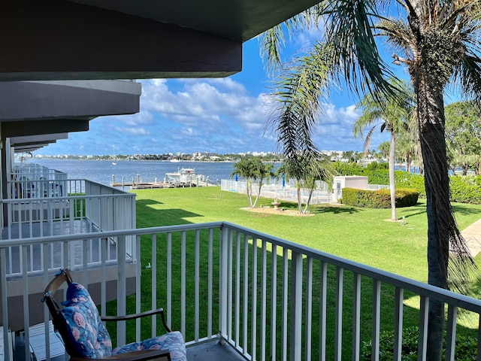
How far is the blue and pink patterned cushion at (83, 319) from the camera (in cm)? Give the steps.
Edges: (68, 282), (102, 357)
True size ~ 41.8 cm
Apparent size = sqrt((102 - 68)**2 + (357 - 282)**2) = 82 px
Focal length ~ 360 px
Depth = focal length * true size / apparent size = 360 * 41.8 / 82 = 183.5 cm
